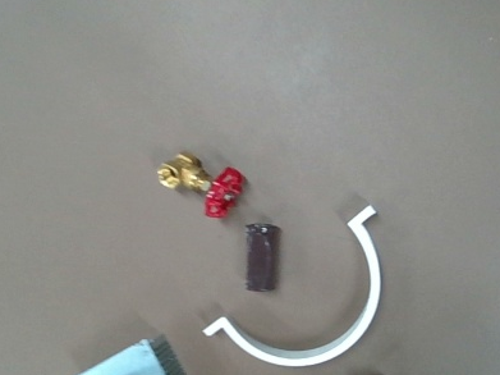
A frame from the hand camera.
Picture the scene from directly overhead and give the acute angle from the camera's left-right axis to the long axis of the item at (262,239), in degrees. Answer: 90
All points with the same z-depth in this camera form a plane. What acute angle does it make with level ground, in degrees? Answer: 12
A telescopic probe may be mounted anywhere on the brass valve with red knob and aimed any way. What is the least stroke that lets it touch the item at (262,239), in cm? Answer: 2.2
